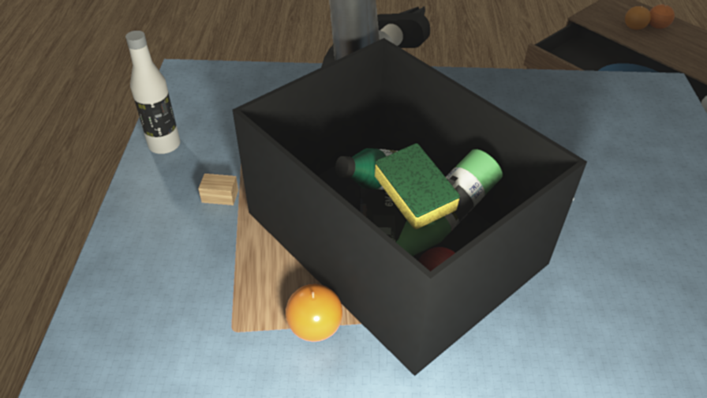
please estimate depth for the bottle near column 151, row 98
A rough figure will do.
108 centimetres
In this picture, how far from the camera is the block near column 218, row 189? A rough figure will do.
106 centimetres
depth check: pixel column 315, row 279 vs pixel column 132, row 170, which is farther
pixel column 132, row 170
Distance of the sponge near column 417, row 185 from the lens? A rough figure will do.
85 centimetres
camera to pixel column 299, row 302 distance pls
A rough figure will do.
86 centimetres
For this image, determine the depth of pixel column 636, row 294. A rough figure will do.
96 centimetres
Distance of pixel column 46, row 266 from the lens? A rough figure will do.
197 centimetres
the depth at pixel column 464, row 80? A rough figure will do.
135 centimetres
